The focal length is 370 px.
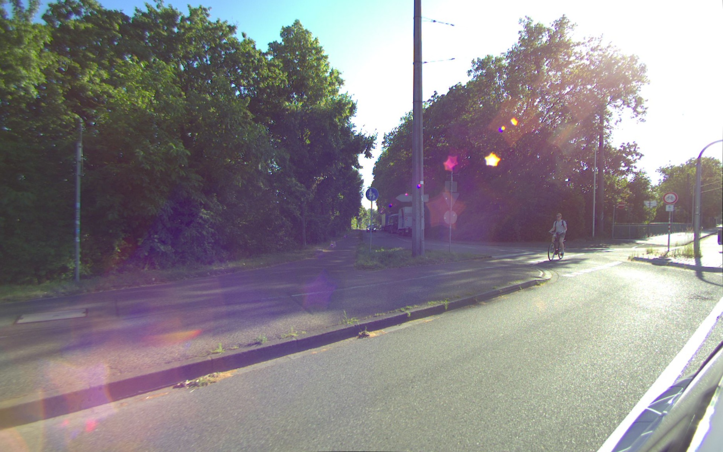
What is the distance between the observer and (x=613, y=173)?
34.6m

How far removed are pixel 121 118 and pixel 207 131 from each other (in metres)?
2.26

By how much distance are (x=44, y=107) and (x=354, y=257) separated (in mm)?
10426

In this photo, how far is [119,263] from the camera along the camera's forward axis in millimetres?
9192

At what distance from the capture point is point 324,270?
10.6 m

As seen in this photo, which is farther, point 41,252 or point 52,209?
point 52,209

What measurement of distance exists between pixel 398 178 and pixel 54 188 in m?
44.7

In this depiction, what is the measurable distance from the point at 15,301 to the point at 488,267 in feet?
36.2

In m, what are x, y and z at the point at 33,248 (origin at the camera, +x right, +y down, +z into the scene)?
(-6.77, 0.54, 7.84)

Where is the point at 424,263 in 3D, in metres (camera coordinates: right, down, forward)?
(2.35, 1.39, 12.95)

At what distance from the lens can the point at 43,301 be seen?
20.1 feet

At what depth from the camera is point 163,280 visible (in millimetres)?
8418

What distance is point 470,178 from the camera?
36451 millimetres

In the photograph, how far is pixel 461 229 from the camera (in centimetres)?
3351

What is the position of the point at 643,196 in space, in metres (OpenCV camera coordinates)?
(28.33, -2.43, 36.95)

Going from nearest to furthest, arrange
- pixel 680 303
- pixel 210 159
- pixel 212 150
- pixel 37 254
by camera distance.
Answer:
pixel 680 303 < pixel 37 254 < pixel 212 150 < pixel 210 159

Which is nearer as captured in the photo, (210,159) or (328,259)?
(210,159)

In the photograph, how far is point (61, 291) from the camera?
270 inches

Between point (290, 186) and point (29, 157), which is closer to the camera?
point (29, 157)

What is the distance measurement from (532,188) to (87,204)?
98.4 ft

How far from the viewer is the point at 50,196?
8.37 m

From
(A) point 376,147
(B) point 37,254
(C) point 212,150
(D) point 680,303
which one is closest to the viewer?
(D) point 680,303

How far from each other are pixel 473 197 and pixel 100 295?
103 feet
